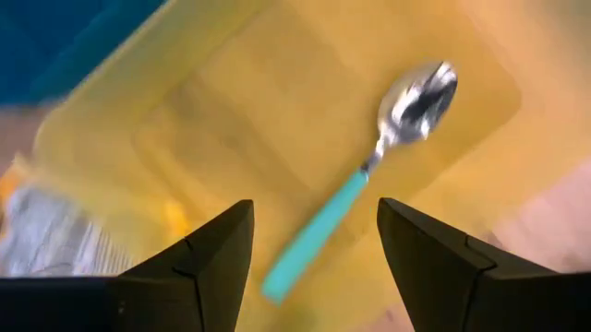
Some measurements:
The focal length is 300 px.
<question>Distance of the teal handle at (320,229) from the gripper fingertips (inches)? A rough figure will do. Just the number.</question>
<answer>4</answer>
